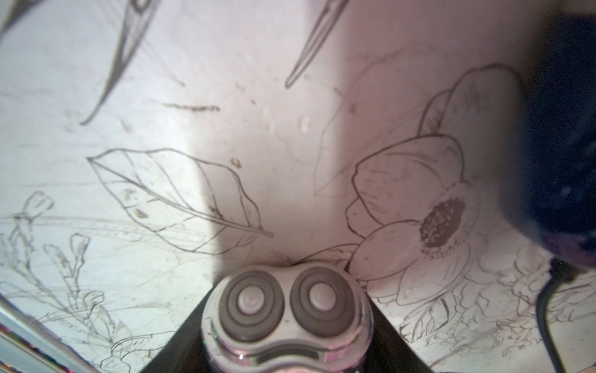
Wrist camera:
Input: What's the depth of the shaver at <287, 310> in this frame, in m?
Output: It's about 0.064 m away.
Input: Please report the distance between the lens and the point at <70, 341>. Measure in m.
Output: It's about 0.111 m away.
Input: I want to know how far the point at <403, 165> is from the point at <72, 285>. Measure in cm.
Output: Approximately 13.6 cm.
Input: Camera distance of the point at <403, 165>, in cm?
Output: 6.4 cm from the camera.
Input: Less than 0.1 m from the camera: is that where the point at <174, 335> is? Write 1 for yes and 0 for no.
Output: 1
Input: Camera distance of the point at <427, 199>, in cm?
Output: The depth is 7.2 cm.
